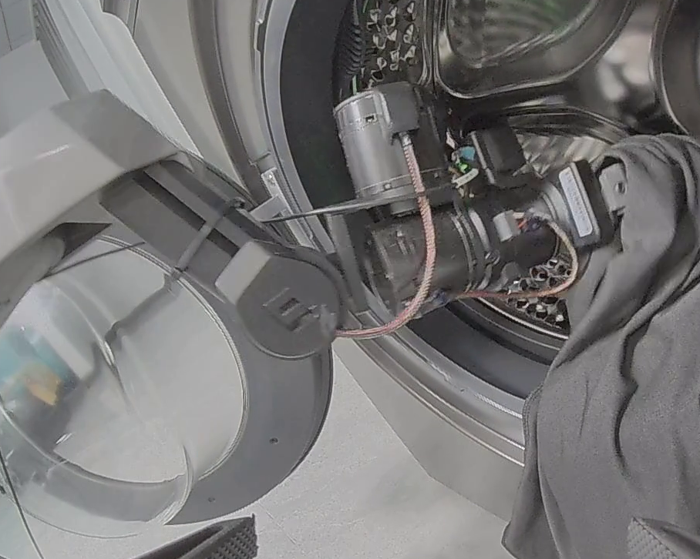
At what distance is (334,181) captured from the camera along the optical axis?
0.985ft

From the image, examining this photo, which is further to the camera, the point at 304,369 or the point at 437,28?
the point at 437,28

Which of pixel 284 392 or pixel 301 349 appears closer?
pixel 301 349

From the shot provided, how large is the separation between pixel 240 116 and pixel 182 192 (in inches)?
5.34

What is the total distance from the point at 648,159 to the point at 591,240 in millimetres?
60

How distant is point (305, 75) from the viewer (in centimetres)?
23.6

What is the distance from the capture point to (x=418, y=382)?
0.372 m

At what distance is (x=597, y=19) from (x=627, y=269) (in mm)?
260

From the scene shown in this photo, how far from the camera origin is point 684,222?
18.0 cm

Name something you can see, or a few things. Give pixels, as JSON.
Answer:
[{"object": "garment", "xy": [632, 408]}]

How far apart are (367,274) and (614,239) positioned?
0.150 meters

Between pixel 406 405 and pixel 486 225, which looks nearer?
pixel 486 225

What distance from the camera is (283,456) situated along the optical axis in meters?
0.402

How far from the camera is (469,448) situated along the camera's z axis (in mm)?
378

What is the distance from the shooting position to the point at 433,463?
53.2 centimetres

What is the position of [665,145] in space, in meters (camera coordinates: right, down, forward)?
(0.188, -0.089, 0.193)

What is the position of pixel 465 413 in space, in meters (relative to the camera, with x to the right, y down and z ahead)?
(0.103, 0.123, 0.341)

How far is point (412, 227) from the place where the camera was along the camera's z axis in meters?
0.208
